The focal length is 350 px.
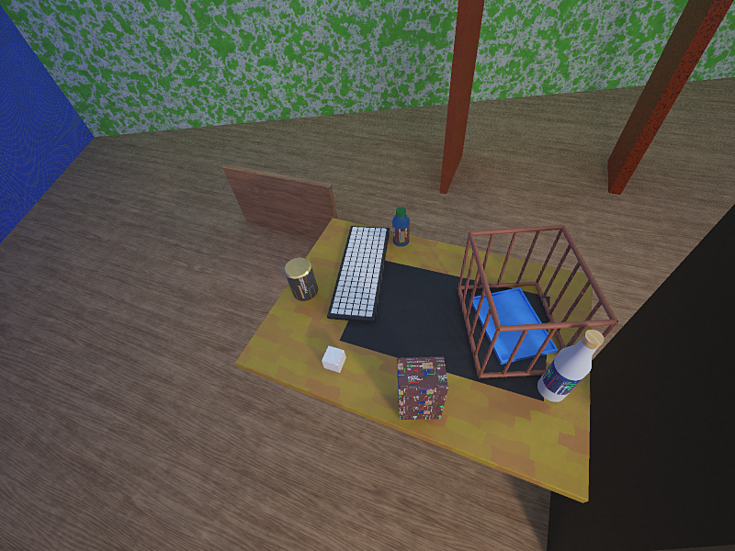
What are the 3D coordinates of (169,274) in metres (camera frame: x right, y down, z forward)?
(-1.246, -0.009, 2.227)

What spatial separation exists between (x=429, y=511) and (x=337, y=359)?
2.975 ft

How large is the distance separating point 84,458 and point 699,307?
223.0cm

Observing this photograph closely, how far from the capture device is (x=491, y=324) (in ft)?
2.98

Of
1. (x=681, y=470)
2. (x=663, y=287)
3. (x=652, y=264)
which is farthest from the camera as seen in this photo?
(x=652, y=264)

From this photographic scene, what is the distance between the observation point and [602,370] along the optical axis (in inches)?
46.04

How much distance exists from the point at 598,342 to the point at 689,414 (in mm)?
300

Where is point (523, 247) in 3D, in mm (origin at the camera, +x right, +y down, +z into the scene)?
(944, -170, 2145)

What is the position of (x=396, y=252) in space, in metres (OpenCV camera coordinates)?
(0.090, -0.073, 1.099)

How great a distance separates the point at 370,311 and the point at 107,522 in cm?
142.6

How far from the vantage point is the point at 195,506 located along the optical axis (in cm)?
140.3

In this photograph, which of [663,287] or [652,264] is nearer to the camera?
[663,287]

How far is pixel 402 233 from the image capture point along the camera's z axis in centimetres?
106.9

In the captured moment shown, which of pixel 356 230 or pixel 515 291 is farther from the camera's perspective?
pixel 356 230

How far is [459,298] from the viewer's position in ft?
3.15

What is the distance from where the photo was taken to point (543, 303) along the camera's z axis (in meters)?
0.93

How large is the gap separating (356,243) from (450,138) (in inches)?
56.22

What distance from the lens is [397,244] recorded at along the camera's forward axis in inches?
43.69

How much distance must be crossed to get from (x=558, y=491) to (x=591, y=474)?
501mm

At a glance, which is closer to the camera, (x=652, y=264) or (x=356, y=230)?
(x=356, y=230)

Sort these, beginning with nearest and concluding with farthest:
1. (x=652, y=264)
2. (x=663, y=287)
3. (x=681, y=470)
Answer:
(x=681, y=470), (x=663, y=287), (x=652, y=264)

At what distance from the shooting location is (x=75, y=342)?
1.95 m

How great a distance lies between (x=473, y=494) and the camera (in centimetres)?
135.9
